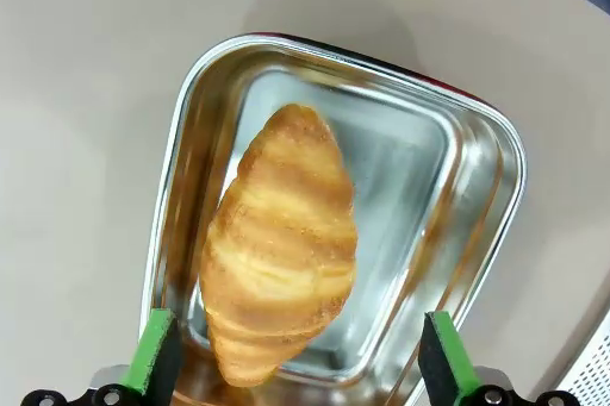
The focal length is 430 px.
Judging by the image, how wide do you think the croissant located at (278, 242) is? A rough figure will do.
7 cm
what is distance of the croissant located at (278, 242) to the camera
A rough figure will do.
17 cm
